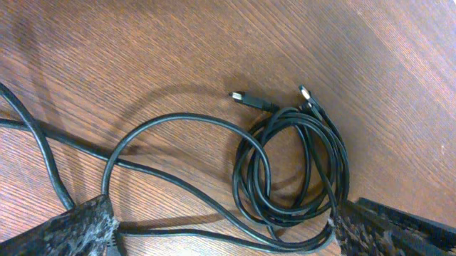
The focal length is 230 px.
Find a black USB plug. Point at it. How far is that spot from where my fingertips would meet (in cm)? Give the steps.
Where the fingertips would meet: pixel (226, 210), depth ≈ 9.5 cm
Black USB plug: pixel (252, 102), depth ≈ 22.0 cm
Ahead = object depth - fingertip depth = 22.0 - 9.5 = 12.5 cm
Right of the fingertips ≈ 2.4 cm
Down from the fingertips ≈ -5.9 cm
Total distance = √(ahead² + right² + down²) = √(12.5² + 2.4² + (-5.9)²) = 14.0 cm
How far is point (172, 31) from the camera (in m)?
0.202
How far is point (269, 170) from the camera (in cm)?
21.4
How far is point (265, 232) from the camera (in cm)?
23.5
